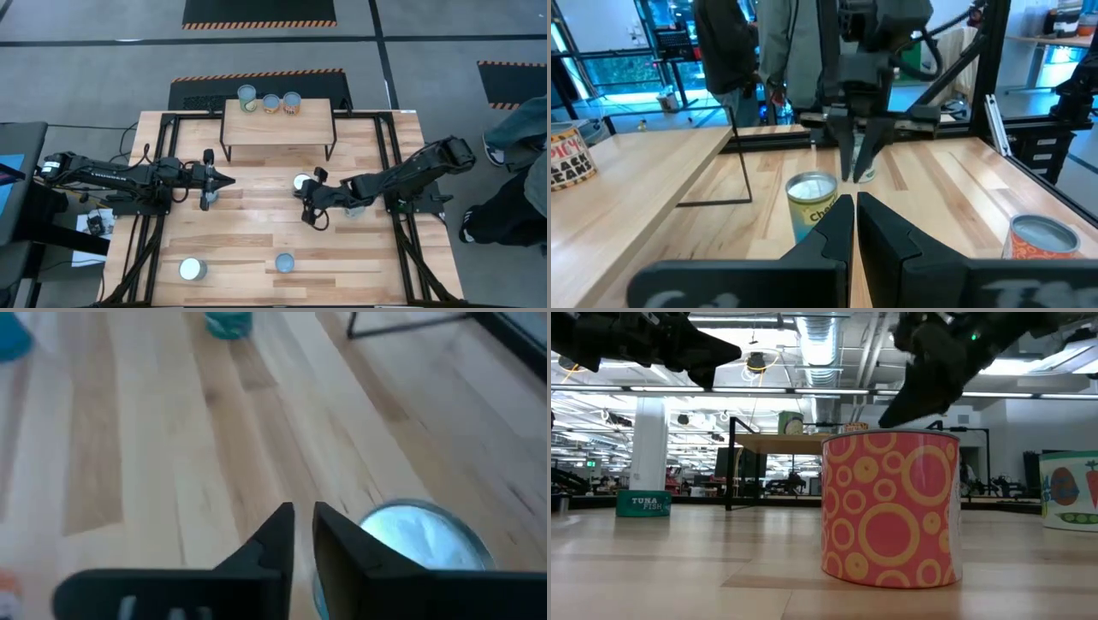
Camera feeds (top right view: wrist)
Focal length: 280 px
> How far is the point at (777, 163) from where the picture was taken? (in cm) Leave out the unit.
63.6
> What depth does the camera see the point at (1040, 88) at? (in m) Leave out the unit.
3.801
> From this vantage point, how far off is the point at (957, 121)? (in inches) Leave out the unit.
28.9
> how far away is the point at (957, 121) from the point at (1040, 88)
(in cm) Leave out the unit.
411.8
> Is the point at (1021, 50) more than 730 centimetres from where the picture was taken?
no
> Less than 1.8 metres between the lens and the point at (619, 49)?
no
